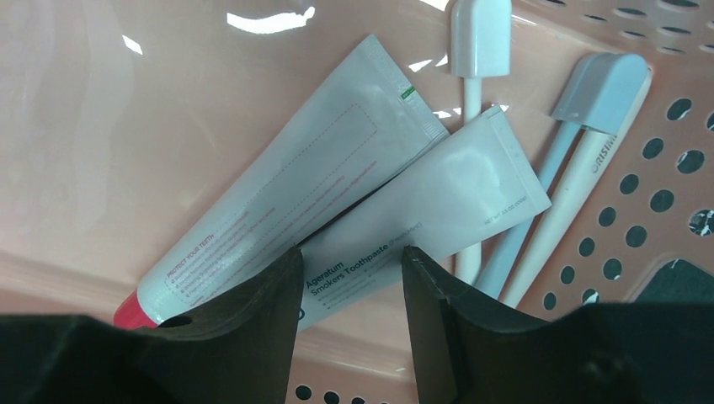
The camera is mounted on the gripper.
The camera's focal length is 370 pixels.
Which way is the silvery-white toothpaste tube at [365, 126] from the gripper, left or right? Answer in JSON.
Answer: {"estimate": "right"}
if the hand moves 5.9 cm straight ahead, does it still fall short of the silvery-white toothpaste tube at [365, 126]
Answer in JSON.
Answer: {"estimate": false}
